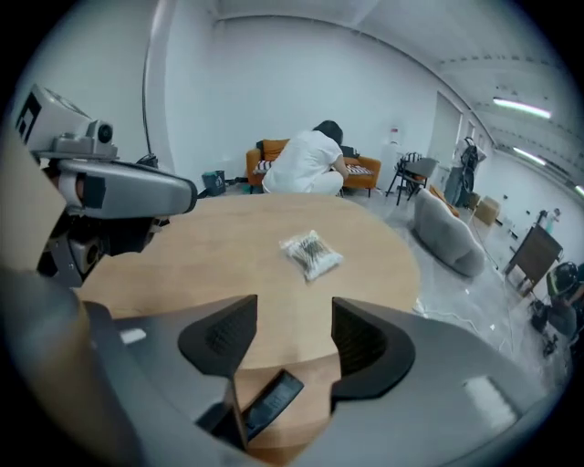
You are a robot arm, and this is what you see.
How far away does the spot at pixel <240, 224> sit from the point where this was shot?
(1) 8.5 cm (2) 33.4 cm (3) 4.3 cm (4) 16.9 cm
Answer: (2) 33.4 cm
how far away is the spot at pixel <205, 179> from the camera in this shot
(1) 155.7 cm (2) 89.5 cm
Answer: (1) 155.7 cm
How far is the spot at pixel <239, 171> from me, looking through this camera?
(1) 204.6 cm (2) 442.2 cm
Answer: (1) 204.6 cm
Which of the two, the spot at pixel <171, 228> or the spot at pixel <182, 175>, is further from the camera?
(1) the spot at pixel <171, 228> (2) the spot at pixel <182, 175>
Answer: (2) the spot at pixel <182, 175>
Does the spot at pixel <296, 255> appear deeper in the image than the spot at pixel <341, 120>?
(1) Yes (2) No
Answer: (2) No
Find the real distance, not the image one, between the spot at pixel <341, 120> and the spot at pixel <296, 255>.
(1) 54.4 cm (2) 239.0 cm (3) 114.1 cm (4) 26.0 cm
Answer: (2) 239.0 cm
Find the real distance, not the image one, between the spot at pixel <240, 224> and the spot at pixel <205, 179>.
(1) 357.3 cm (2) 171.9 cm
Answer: (2) 171.9 cm
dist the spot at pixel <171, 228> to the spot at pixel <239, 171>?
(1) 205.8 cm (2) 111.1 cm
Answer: (1) 205.8 cm
